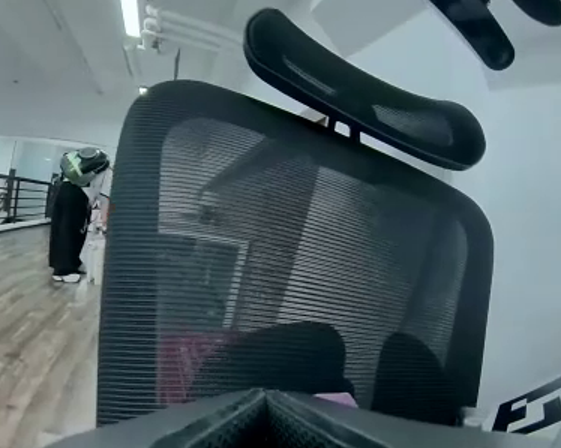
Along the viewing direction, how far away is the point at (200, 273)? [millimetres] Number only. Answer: 161
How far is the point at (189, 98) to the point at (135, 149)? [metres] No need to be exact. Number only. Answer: 0.08
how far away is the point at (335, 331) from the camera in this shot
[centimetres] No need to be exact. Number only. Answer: 19
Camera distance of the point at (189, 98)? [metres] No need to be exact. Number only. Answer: 0.21
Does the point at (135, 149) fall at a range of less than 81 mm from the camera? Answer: nope
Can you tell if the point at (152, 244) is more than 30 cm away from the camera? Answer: nope
